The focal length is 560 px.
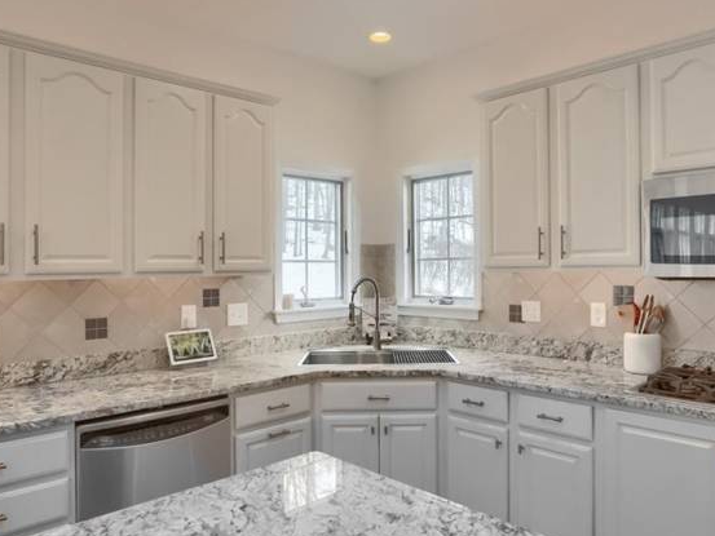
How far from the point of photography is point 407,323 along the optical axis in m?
3.64

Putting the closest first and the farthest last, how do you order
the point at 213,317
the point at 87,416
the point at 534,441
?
the point at 87,416 → the point at 534,441 → the point at 213,317

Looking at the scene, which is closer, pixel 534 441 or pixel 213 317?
pixel 534 441

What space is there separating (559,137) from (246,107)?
5.06ft

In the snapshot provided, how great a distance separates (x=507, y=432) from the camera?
8.09ft

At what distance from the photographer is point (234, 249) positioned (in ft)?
9.00

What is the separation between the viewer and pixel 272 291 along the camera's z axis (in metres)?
3.30

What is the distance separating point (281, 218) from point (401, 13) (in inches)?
53.0

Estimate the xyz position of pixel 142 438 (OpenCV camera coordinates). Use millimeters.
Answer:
(-797, 634, 2112)

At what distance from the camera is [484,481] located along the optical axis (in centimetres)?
255

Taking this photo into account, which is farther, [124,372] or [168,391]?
[124,372]

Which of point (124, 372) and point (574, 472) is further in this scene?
point (124, 372)

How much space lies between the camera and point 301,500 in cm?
115

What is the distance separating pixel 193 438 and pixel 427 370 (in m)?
1.10

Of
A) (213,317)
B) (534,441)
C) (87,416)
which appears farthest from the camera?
(213,317)

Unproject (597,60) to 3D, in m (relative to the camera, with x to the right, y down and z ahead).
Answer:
(1.08, -0.94, 2.45)

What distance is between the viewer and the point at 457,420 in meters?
2.65

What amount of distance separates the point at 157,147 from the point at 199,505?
178 centimetres

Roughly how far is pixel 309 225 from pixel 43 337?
1.64 metres

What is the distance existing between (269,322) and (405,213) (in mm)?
1151

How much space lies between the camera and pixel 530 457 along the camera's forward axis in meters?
2.39

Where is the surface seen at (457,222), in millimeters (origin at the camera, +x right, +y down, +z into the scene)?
(633, -288, 3499)

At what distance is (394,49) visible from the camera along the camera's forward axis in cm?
326
